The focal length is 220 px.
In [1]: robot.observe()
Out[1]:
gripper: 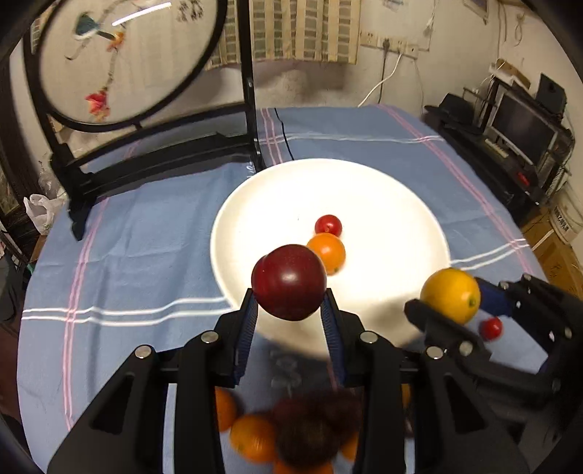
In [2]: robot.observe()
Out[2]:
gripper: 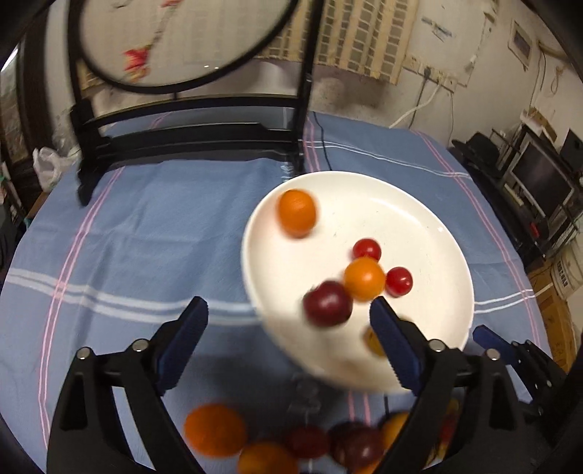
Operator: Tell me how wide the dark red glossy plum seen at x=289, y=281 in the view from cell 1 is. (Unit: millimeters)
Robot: 38 mm
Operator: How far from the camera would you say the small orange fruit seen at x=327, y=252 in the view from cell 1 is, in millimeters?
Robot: 201 mm
